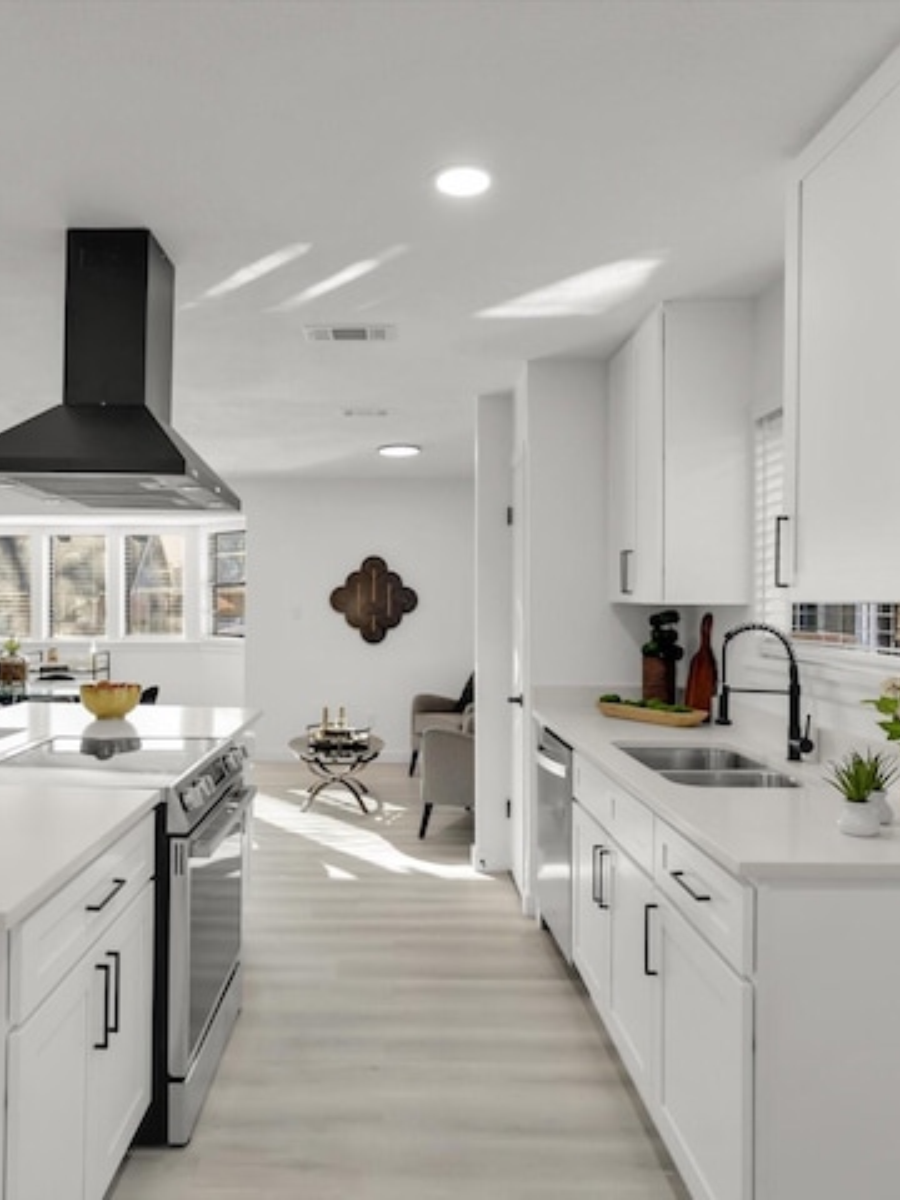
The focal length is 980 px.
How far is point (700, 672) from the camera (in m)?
3.836
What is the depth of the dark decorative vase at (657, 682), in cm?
404.3
